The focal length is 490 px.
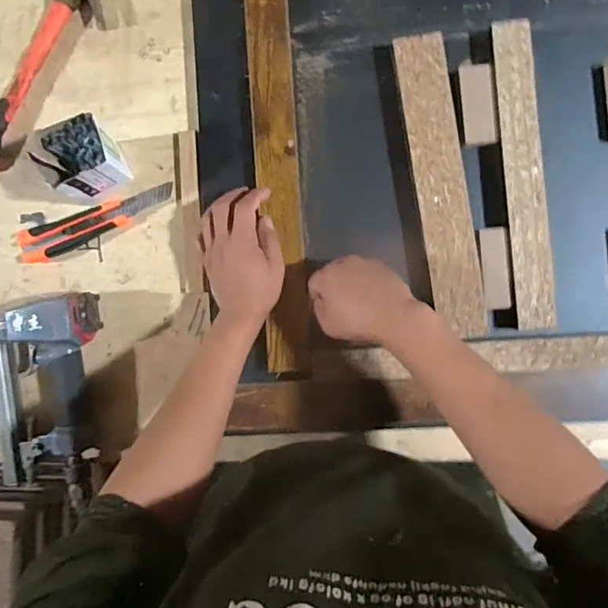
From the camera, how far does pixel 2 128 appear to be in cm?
53.8

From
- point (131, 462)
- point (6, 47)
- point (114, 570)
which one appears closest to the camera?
point (114, 570)

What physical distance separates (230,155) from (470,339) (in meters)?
0.32

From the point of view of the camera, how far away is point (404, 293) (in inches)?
17.22

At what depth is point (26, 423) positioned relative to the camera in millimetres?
539

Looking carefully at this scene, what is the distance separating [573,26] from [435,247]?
27.8 centimetres

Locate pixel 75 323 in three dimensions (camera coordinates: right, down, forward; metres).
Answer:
(-0.242, 0.019, 0.505)

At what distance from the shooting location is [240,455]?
55.1cm

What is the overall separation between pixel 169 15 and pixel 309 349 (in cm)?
41.4

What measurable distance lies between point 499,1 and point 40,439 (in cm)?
68.2

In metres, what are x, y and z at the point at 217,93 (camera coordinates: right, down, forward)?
(-0.097, -0.234, 0.523)

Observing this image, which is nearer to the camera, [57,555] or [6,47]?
[57,555]

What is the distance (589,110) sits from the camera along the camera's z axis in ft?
1.71

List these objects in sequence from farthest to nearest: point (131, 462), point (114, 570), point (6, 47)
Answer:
1. point (6, 47)
2. point (131, 462)
3. point (114, 570)

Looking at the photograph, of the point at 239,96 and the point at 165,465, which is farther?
the point at 239,96

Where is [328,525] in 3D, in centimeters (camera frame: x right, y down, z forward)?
(1.4, 14.2, 33.5)

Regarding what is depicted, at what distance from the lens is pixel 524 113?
0.50 metres

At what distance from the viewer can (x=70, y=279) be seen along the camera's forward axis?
22.01 inches

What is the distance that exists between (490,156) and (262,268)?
26.2cm

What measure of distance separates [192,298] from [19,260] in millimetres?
211

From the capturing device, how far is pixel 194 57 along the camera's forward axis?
0.53m

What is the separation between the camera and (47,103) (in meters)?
0.55
